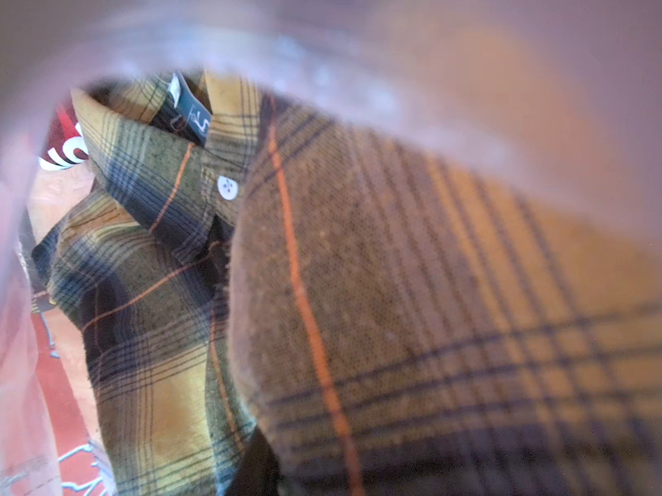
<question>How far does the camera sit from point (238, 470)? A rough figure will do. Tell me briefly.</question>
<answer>Point (238, 470) is at a depth of 6 cm.</answer>
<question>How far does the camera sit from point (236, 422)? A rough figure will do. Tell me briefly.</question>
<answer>Point (236, 422) is at a depth of 17 cm.</answer>
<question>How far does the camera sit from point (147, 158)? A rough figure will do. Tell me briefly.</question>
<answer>Point (147, 158) is at a depth of 14 cm.</answer>
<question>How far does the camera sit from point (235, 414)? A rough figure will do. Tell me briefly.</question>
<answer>Point (235, 414) is at a depth of 17 cm.</answer>
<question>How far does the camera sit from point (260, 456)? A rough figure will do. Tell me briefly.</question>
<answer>Point (260, 456) is at a depth of 6 cm.</answer>
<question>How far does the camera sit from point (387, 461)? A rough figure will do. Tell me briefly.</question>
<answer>Point (387, 461) is at a depth of 6 cm.</answer>
